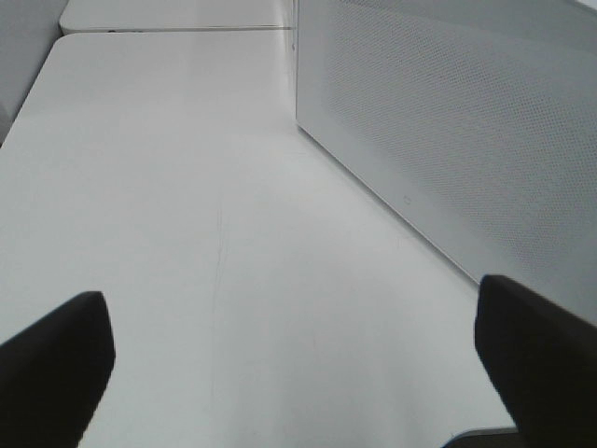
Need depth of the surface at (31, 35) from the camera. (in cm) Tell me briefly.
The surface at (31, 35) appears at a camera distance of 62.7 cm.
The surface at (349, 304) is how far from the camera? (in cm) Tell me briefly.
Relative to the camera, the surface at (349, 304) sits at a depth of 40.8 cm.
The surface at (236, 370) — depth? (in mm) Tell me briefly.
The surface at (236, 370) lies at roughly 371 mm from the camera.
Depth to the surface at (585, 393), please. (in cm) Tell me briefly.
The z-distance from the camera to the surface at (585, 393) is 8.1 cm.
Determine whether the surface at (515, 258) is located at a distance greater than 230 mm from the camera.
Yes.
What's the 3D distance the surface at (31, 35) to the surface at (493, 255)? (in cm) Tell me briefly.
Going straight from the surface at (31, 35) to the surface at (493, 255) covers 63.6 cm.
